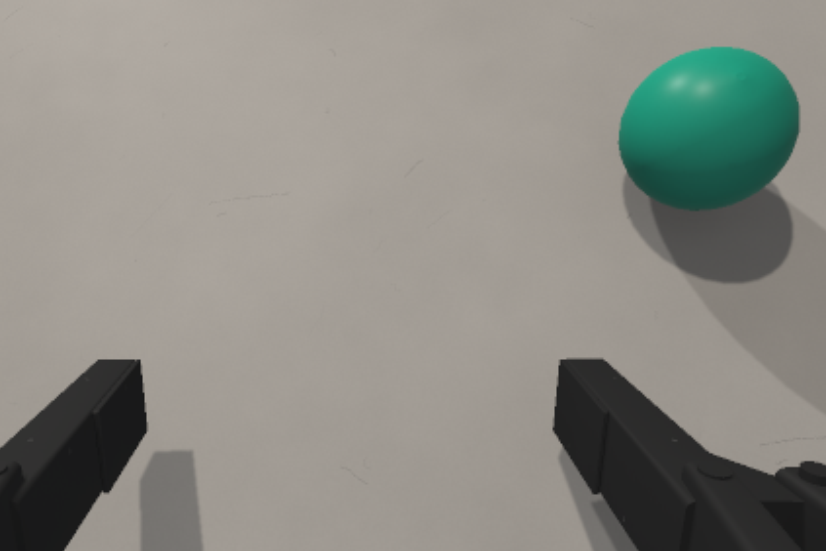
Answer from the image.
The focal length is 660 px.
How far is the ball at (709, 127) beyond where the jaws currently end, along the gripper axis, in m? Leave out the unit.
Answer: 0.016
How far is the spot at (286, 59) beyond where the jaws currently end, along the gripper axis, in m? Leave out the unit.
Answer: 0.089
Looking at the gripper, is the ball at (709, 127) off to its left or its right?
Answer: right
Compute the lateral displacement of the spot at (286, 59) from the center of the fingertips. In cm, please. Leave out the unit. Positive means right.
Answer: -2.1
